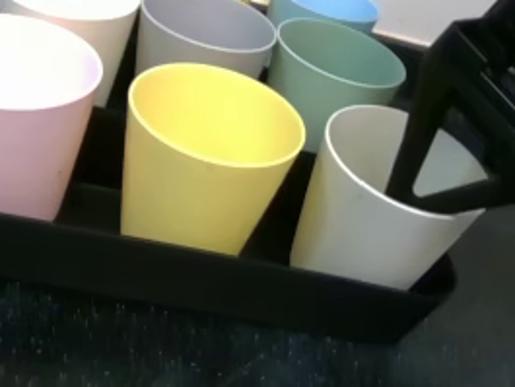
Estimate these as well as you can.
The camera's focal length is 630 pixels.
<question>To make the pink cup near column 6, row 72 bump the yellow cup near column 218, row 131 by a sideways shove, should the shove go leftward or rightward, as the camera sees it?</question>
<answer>rightward</answer>
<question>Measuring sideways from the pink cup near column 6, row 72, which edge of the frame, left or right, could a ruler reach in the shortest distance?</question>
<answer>left</answer>
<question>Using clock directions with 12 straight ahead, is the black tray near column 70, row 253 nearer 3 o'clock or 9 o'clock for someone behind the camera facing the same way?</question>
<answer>9 o'clock</answer>
